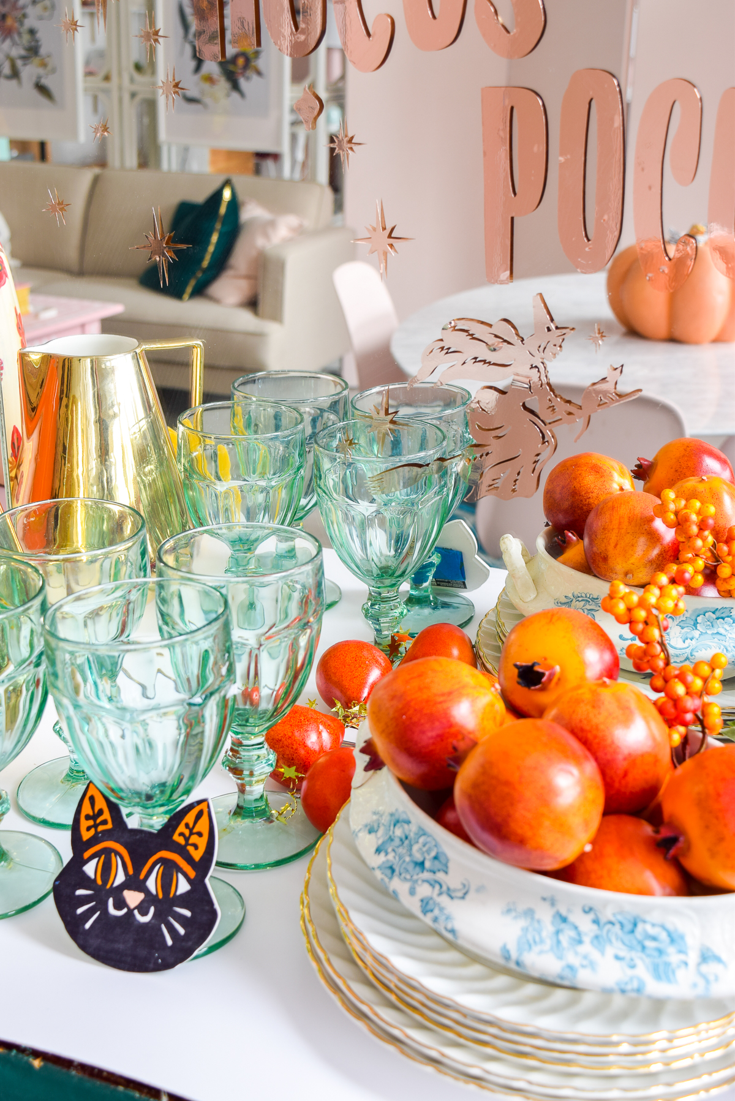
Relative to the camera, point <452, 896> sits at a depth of 26.2 inches.
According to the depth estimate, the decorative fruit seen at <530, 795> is 25.1 inches from the camera.
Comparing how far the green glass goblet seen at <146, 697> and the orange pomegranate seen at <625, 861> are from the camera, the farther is the green glass goblet.
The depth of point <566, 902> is 25.4 inches.
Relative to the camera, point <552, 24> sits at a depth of 41.0 inches.
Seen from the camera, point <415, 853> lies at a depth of 27.0 inches.
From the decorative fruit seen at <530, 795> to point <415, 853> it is 3.1 inches.
